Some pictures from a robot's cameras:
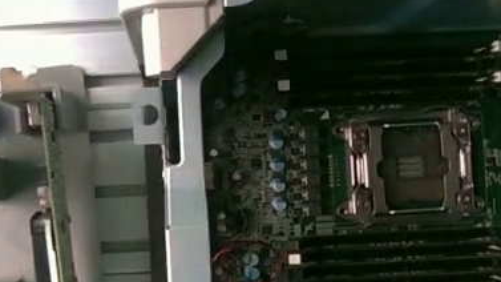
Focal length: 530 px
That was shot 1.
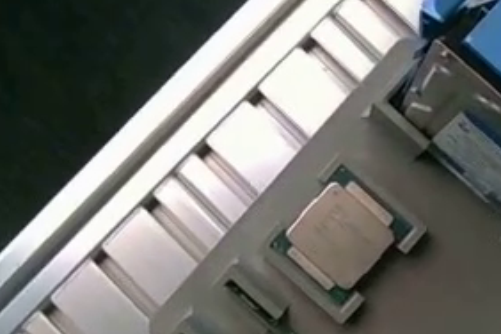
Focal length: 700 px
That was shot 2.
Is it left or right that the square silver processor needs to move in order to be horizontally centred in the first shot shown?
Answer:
Left
